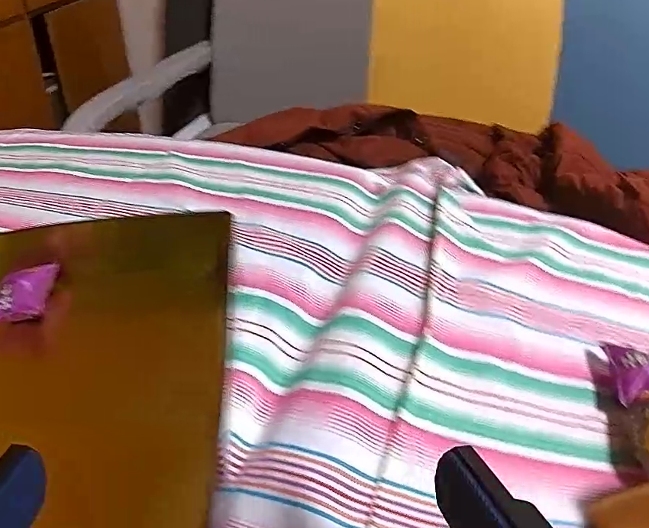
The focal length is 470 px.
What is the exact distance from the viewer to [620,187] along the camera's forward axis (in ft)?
1.614

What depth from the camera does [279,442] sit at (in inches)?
9.59

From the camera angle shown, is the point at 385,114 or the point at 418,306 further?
the point at 385,114

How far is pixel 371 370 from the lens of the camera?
28.0cm

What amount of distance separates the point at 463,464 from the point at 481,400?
19.4cm

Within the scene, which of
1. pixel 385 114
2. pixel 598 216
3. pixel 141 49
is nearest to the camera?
pixel 598 216

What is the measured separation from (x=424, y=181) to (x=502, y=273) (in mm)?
147

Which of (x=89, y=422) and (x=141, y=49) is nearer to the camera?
(x=89, y=422)

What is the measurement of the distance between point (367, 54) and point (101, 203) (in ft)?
2.206

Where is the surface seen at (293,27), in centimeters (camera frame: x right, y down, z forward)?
(-4.7, -51.3, 92.5)

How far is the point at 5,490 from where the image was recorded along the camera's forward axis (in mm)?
71

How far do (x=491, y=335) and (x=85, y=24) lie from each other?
4.550 ft

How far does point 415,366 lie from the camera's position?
0.286 metres

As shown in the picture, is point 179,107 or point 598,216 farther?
point 179,107

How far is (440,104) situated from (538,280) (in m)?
0.627

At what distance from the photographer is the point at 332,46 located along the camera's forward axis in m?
0.916

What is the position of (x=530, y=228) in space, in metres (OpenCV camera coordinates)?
(0.198, -0.037, 0.419)

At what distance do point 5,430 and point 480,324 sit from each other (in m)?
0.332

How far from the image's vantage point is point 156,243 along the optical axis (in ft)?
1.111

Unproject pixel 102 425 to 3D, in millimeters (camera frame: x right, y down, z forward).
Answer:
(-130, 96, 246)

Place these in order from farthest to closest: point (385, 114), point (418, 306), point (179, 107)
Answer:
point (179, 107) → point (385, 114) → point (418, 306)

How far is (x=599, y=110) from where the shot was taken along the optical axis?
78.6 cm

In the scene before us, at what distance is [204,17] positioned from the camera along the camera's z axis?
1.044 m
